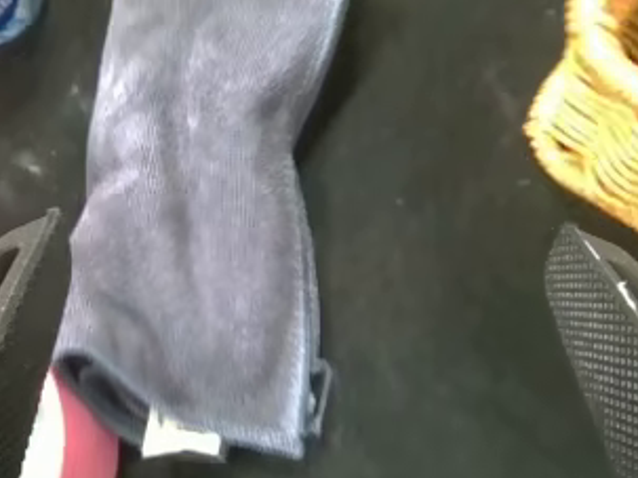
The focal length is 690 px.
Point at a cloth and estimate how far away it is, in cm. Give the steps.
Location: (209, 207)
Opposite edges: (86, 201), (307, 212)
Size in pixels = sqrt((307 - 86)^2 + (212 - 201)^2) = 221 px
Real size ≈ 7.9 cm
Depth = focal length * real size / size in pixels = 690 * 7.9 / 221 = 24.7 cm
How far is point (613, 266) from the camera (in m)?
0.11
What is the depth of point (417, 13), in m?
0.27
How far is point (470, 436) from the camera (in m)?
0.22
